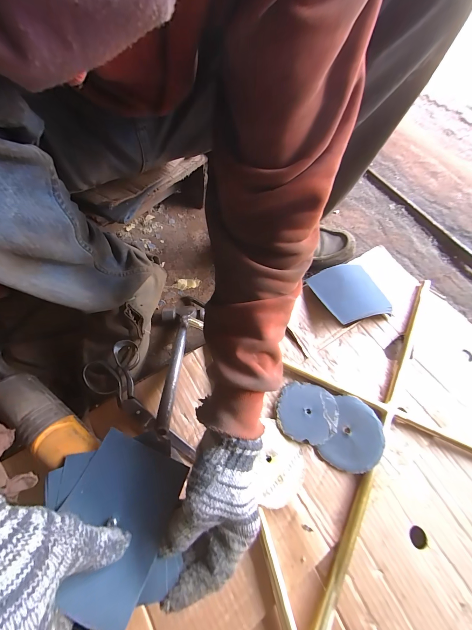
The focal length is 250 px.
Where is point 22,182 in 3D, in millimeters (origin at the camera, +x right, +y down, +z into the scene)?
(-153, -94, 175)

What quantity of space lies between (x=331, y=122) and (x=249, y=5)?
0.264 feet

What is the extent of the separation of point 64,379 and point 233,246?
1.215ft

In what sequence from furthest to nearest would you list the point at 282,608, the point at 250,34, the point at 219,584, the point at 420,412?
the point at 420,412
the point at 282,608
the point at 219,584
the point at 250,34

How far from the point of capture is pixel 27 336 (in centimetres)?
46.9

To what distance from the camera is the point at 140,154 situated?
1.211 feet

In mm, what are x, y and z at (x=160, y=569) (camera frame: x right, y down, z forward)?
(-72, 243, 234)

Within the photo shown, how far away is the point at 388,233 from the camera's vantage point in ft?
2.15

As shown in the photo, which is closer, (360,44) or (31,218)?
(360,44)

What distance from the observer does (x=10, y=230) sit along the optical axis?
0.18 metres

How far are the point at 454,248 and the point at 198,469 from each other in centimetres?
78.3

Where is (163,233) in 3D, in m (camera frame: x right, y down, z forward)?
(-0.182, -0.203, 0.614)

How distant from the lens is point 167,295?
1.758 feet

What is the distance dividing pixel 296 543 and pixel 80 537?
26.6 cm

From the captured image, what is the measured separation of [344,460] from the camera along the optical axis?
364 mm

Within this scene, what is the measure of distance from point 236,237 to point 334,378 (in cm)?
31.9

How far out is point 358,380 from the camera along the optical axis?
16.98 inches

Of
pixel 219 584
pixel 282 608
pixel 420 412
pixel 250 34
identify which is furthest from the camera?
pixel 420 412

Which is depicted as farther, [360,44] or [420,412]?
[420,412]

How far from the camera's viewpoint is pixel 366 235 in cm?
65.3

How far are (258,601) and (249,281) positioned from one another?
1.262ft

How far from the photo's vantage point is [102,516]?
0.850ft

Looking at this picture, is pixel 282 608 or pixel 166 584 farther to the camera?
pixel 282 608
